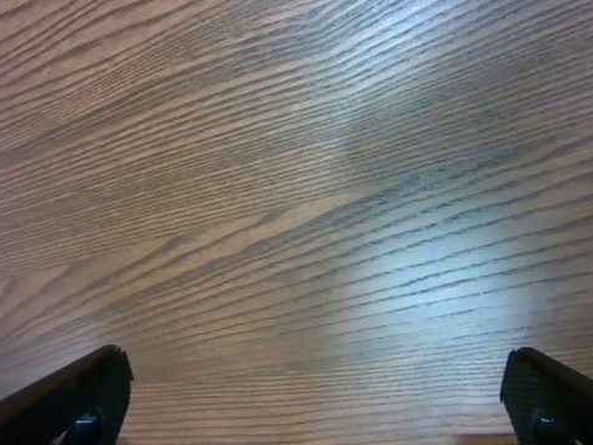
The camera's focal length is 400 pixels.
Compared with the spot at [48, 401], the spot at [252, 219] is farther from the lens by 17.4 centimetres.
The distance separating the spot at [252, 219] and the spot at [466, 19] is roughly 15.2 centimetres.
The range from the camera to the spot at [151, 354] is 32.8 centimetres.
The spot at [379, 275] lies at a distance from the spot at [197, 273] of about 12.4 centimetres.
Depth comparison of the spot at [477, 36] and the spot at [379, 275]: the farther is the spot at [379, 275].
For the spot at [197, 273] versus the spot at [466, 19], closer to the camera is the spot at [466, 19].
